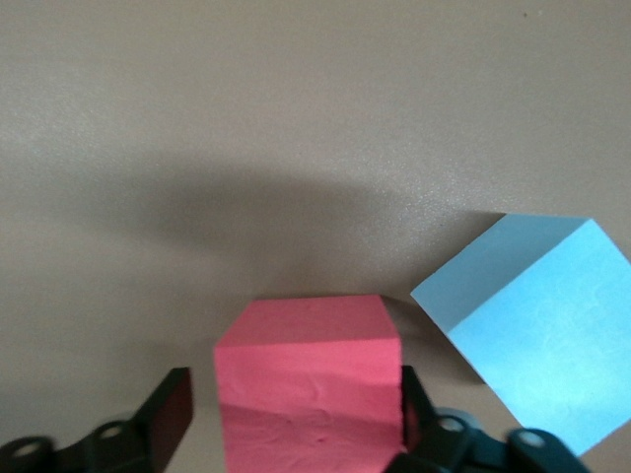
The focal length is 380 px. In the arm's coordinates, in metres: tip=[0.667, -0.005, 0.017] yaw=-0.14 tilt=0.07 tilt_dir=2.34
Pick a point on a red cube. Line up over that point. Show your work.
Red cube: pixel (310, 374)
Spot straight below the gripper: (292, 376)
Error right in the picture ≈ 0.011 m
Error up in the picture ≈ 0.019 m
Picture right, in the arm's axes = (cos(yaw), sin(yaw)) = (cos(-0.14), sin(-0.14)) = (0.990, -0.140)
Picture up, in the arm's axes = (-sin(yaw), cos(yaw)) = (0.140, 0.990)
Move = error right * picture right + error up * picture up = 0.011 * (0.990, -0.140) + 0.019 * (0.140, 0.990) = (0.014, 0.017) m
Goal = tip + move = (0.667, -0.005) + (0.014, 0.017) = (0.681, 0.012) m
Length of the move = sqrt(0.014^2 + 0.017^2) = 0.022 m
Lined up already (within 0.02 m)? 0.022 >= 0.02, so no
